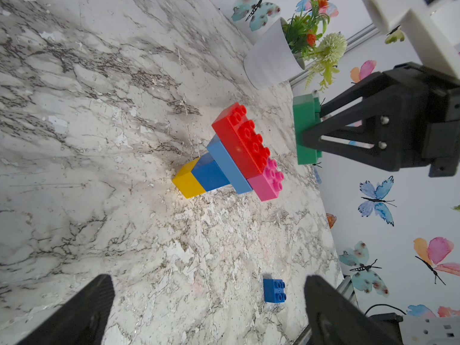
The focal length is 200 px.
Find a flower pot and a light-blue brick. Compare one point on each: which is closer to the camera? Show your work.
Flower pot: pixel (271, 64), depth: about 47.9 cm
Light-blue brick: pixel (215, 148), depth: about 20.1 cm
Comparison: 20.1 < 47.9
Answer: light-blue brick
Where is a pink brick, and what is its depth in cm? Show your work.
Pixel: (265, 183)
Edge pixels: (254, 191), (281, 172)
Span in pixels = sqrt((281 - 254)^2 + (191 - 172)^2) = 33 px
Real span: about 3.4 cm
Distance from the camera = focal length * real span / span in pixels = 200 * 3.4 / 33 = 20.6 cm
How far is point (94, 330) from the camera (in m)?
0.082
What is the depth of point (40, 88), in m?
0.187
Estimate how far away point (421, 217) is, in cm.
57.4
